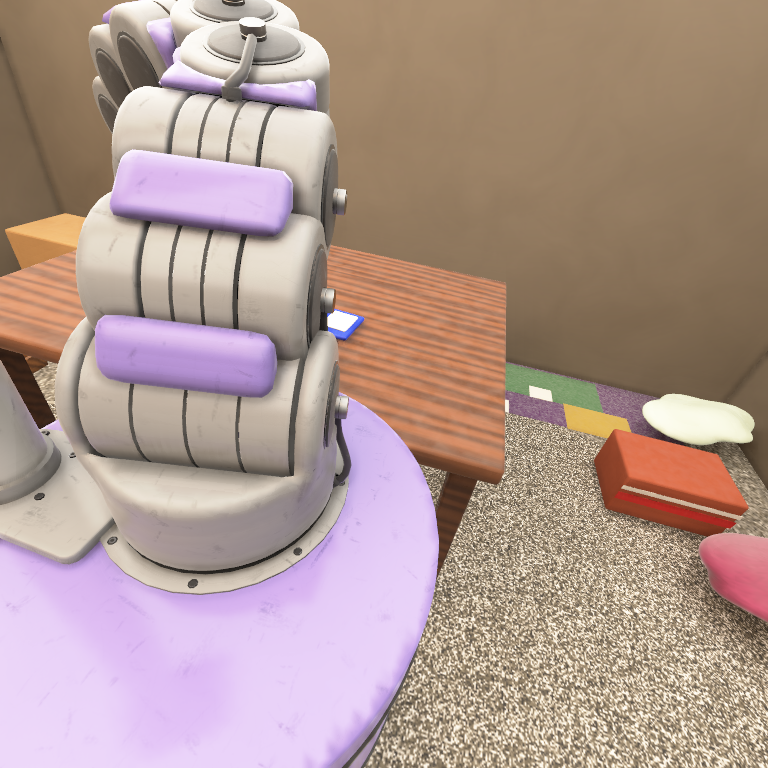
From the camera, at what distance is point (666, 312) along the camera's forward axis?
2169mm

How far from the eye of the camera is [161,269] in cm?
19.9

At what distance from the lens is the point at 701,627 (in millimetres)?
1368

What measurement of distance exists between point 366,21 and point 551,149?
1010mm

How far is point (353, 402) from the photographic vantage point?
404mm

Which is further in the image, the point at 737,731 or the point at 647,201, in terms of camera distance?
the point at 647,201

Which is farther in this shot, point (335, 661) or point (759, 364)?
point (759, 364)

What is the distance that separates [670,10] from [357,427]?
2.198 meters

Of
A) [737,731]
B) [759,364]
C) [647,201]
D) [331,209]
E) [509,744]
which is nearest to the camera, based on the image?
[331,209]

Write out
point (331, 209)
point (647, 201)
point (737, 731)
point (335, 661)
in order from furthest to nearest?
point (647, 201) > point (737, 731) > point (331, 209) > point (335, 661)

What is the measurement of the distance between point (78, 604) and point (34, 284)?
1.269 metres

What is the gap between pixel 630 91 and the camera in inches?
67.05

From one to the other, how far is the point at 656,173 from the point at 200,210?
2.295m

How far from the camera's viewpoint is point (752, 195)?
5.905 feet

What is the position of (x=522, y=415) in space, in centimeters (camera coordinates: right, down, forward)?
(74.5, 16.9, 215.7)

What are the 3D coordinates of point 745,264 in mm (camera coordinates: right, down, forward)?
(1764, -583, 1955)

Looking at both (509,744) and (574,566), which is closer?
(509,744)

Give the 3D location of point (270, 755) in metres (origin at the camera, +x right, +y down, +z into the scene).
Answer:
(-0.054, 0.177, 0.191)

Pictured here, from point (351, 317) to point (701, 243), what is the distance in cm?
188.5

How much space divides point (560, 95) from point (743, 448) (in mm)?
2021

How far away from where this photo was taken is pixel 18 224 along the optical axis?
2520 millimetres

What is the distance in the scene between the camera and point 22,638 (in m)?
0.216

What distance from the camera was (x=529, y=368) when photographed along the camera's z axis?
2.542 meters
